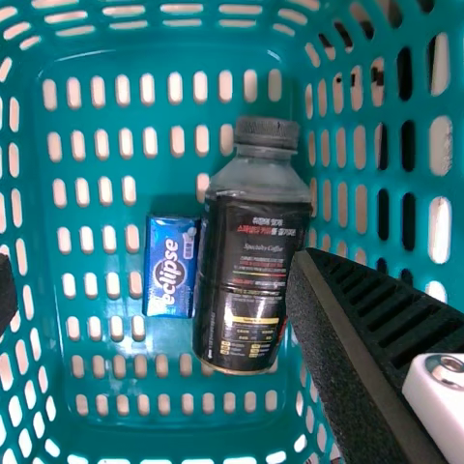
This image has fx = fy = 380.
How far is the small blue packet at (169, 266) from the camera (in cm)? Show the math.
Real size ≈ 7.6 cm
Edges: (166, 316), (174, 215)
Size in the image = √((174 − 166)² + (316 − 215)²) = 101 px
Distance = focal length × real size ÷ size in the image = 380 × 7.6 ÷ 101 = 28.6 cm
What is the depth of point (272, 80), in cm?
26.9
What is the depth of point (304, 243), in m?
0.232
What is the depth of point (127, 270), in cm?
29.9
